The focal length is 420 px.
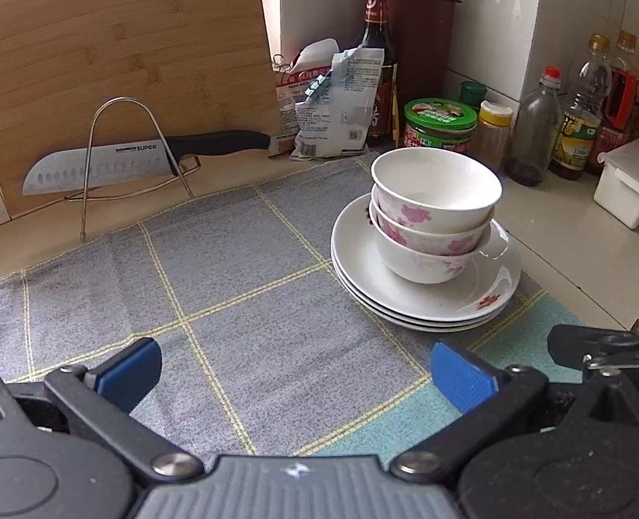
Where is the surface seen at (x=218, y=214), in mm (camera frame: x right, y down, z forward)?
(-115, -51, 465)

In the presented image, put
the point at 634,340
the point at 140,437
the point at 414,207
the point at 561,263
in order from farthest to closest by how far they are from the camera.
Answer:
the point at 561,263
the point at 414,207
the point at 634,340
the point at 140,437

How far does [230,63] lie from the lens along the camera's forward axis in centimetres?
44.8

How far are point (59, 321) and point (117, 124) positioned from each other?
22.0 cm

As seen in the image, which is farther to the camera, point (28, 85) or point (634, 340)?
point (28, 85)

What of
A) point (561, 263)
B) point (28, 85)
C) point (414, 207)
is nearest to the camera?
point (414, 207)

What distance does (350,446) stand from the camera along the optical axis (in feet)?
0.914

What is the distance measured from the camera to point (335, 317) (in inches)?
14.44

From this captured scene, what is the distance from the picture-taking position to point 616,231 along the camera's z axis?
483 millimetres

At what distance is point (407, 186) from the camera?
36.6 cm

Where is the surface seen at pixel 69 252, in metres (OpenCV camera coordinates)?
(-0.279, -0.006, 0.405)

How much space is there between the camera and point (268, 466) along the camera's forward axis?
5.8 cm

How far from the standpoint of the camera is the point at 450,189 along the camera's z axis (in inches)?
14.39

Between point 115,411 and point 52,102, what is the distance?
1.378 feet

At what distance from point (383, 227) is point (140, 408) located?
0.799 feet

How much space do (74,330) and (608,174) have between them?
0.695m

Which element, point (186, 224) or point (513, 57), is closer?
point (186, 224)

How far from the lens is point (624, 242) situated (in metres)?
0.468

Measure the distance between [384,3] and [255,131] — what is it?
0.248 meters

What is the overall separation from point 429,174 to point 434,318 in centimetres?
13.8

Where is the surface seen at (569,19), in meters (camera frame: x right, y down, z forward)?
(0.389, -0.358, 0.469)

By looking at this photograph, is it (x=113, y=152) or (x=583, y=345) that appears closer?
(x=583, y=345)

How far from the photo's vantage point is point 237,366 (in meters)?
0.324
